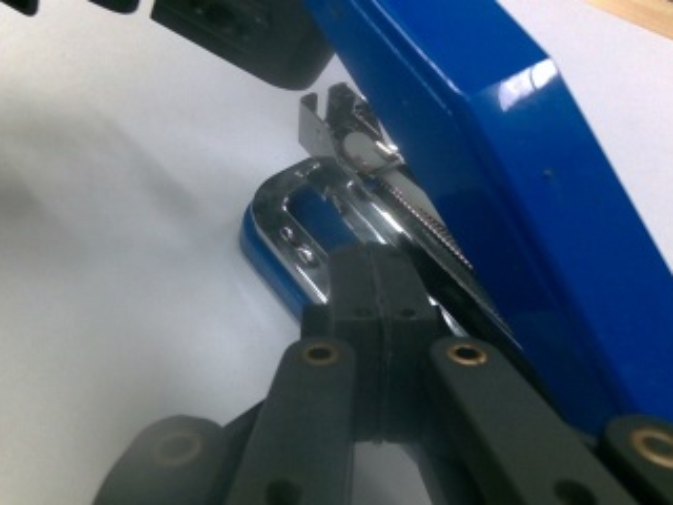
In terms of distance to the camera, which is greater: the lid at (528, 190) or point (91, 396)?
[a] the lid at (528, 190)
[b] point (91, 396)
[b]
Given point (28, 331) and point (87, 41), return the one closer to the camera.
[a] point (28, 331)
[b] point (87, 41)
[a]
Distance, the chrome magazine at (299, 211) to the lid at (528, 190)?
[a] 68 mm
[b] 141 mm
[a]
